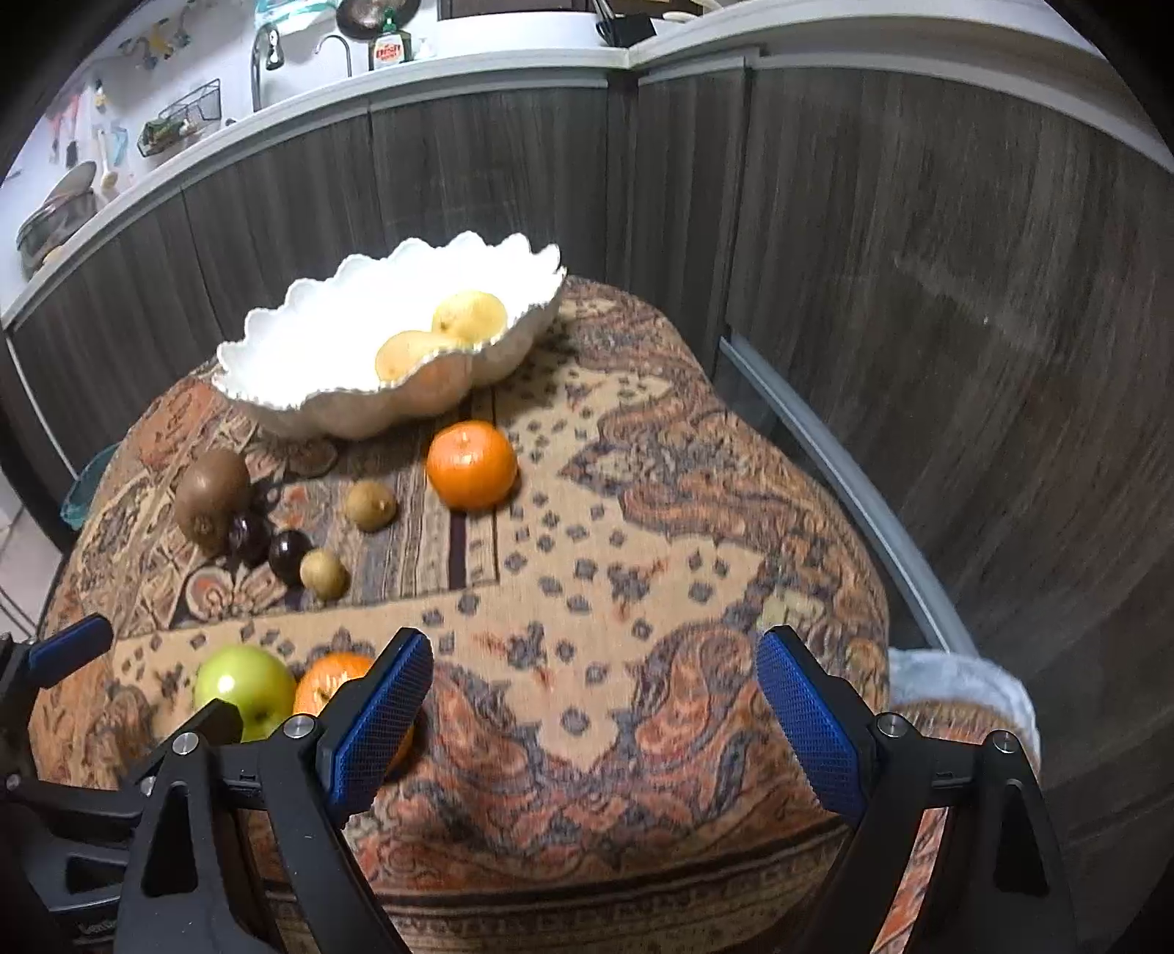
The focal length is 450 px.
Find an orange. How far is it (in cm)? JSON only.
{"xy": [471, 464], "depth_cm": 20.8}
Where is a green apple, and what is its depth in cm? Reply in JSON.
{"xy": [245, 690], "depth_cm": 11.8}
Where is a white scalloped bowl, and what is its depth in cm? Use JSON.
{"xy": [344, 410], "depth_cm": 21.1}
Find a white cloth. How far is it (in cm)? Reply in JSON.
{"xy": [954, 690], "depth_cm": 15.1}
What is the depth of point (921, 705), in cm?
15.0
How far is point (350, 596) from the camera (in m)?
0.19
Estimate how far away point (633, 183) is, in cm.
64.8
